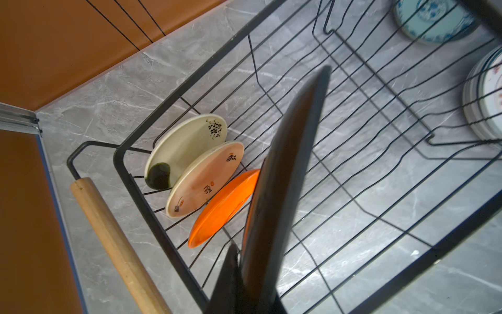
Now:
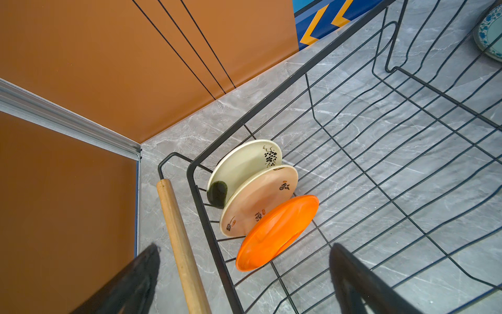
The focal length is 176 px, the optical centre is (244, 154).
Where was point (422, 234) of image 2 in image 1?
[339, 185]
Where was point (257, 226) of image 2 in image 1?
[209, 206]
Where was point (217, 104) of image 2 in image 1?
[142, 57]
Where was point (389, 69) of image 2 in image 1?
[327, 31]
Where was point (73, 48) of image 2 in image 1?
out of view
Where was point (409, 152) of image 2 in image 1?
[336, 117]
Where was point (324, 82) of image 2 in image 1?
[268, 40]
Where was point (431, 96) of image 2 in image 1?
[356, 63]
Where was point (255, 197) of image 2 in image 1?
[202, 174]
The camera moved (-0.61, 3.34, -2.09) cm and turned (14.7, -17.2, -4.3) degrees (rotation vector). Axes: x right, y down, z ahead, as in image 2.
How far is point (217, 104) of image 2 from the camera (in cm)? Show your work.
Match in image 1: (142, 57)
Lens distortion: small, but non-square pixels can throw off triangulation
Estimated depth ≈ 51.9 cm
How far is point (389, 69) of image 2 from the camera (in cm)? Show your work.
Match in image 1: (327, 31)
Lens distortion: small, but non-square pixels can throw off triangulation
Estimated depth ≈ 35.6 cm
